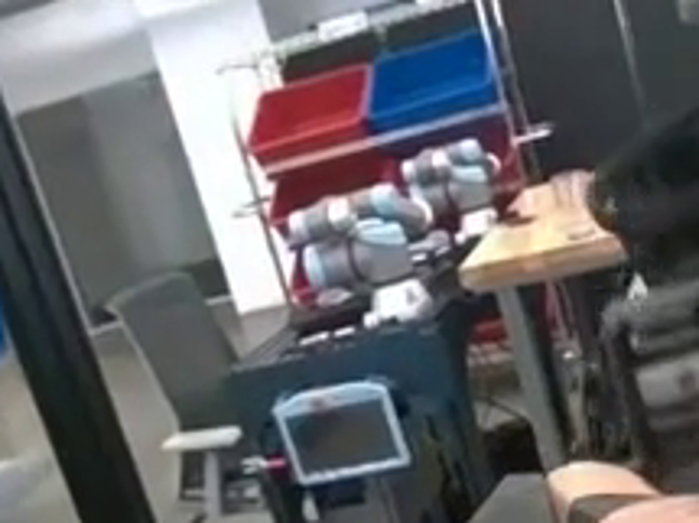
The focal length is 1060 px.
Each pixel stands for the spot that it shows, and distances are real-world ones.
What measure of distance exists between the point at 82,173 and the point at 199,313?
2.356 meters

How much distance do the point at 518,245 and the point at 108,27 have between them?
3479 millimetres

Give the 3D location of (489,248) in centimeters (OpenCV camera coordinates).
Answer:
(36.4, -3.1, 268.9)

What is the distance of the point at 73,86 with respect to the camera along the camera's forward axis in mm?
5532

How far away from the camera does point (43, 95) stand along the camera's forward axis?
219.20 inches

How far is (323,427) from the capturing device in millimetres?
2668

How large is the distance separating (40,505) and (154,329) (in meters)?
2.283

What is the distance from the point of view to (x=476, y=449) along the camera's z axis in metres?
2.798

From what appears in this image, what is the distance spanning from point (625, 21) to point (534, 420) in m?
2.443

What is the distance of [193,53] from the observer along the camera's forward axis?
543.3 centimetres

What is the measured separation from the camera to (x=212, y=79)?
5418 mm

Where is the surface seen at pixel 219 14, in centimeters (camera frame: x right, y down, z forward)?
(-62.8, -121.8, 538.4)

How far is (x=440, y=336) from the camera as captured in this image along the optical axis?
2.565 meters

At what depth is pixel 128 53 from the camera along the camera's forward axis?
17.947ft

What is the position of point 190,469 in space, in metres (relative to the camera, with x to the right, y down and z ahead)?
(-0.481, 0.642, 3.245)

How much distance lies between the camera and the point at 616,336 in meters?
0.334

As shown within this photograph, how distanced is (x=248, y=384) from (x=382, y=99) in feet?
7.012
